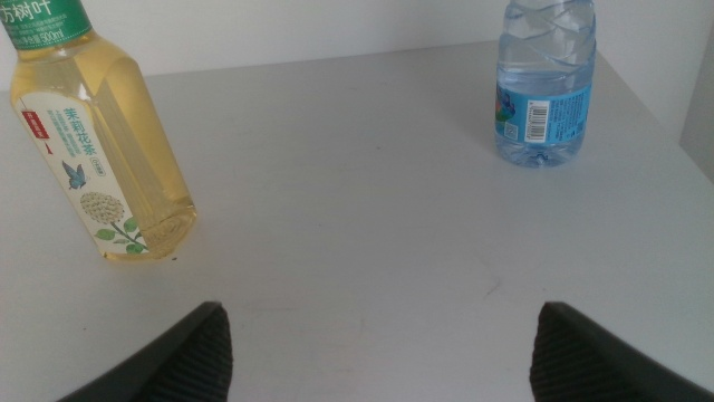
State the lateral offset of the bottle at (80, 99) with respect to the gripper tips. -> 15.6 cm to the left, more or less.
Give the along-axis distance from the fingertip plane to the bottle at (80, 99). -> Approximately 17.5 cm.
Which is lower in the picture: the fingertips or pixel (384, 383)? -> Pixel (384, 383) is lower in the picture.
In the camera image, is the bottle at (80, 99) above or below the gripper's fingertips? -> The bottle at (80, 99) appears above the gripper's fingertips in the camera image.
